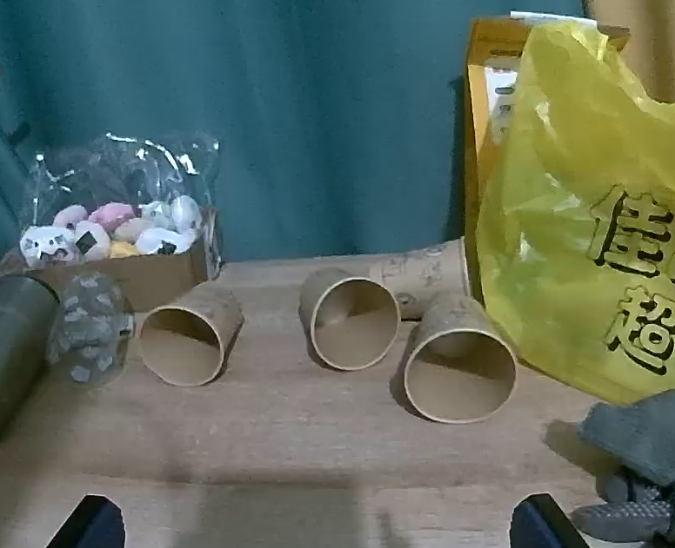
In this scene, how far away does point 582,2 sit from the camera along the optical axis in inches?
18.93

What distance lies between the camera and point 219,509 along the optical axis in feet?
0.96

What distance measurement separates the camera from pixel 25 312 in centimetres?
41.7

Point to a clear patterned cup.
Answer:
(86, 329)

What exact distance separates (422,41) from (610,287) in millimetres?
295

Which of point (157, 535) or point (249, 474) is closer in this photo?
point (157, 535)

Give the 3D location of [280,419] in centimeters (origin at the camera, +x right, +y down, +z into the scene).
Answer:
(-4.0, 10.3, 36.7)

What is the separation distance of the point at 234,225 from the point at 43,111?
0.920 ft

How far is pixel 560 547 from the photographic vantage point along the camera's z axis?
84mm

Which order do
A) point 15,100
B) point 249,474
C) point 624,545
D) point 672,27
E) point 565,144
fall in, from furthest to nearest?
point 15,100 → point 672,27 → point 565,144 → point 249,474 → point 624,545

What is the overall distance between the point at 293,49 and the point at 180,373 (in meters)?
0.35

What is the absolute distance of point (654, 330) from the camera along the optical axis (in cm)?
31.9

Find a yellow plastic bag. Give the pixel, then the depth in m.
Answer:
(671, 244), 0.321 m

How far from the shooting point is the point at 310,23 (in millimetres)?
511

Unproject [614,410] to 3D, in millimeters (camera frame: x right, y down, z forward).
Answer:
(156, 72, 265)

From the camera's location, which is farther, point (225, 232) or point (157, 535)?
point (225, 232)

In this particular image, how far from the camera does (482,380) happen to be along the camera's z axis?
36.3 cm

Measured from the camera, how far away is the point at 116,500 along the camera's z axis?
0.992ft

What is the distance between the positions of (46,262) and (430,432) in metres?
0.42
